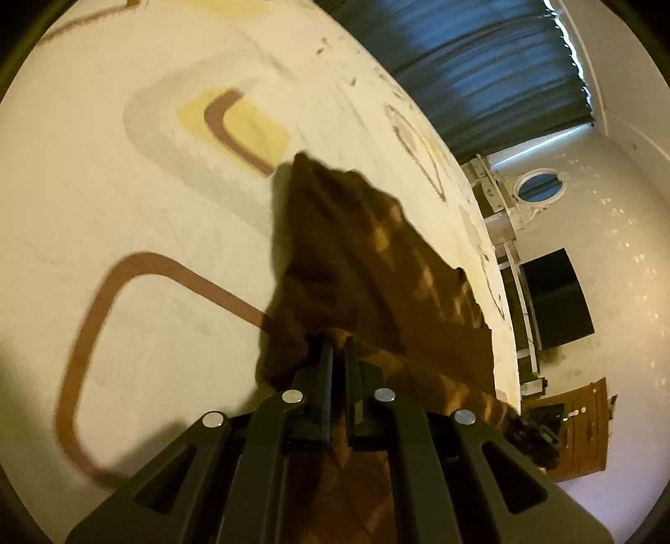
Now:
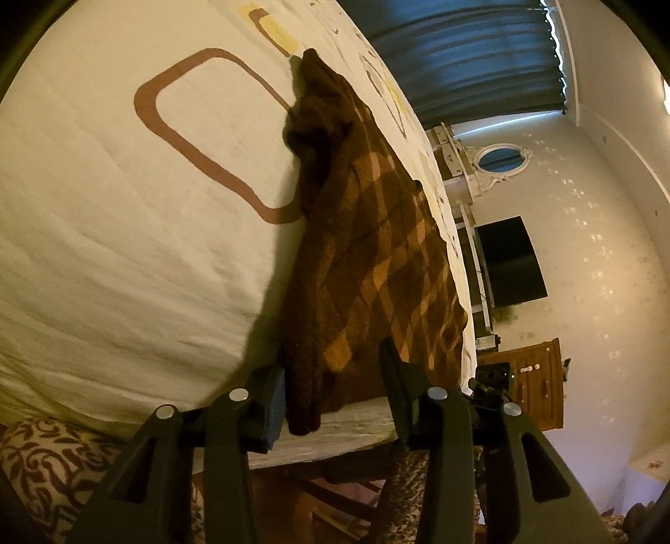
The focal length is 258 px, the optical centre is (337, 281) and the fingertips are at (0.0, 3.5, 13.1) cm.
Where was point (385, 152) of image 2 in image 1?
[419, 267]
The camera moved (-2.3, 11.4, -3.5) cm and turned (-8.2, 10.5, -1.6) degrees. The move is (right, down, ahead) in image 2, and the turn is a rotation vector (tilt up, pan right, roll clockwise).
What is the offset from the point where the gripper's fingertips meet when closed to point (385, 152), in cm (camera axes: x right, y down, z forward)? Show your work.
In image 1: (419, 267)
Lens distortion: too large to triangulate
Depth by eye ~ 29.2 cm
Right of the camera ~ 6.0 cm
Down from the camera ~ -16.3 cm
Offset = (right, down, depth) - fingertips = (6.0, -16.3, 29.2) - (0.0, 3.5, 13.1) = (6.0, -19.8, 16.1) cm
Between the fingers? no
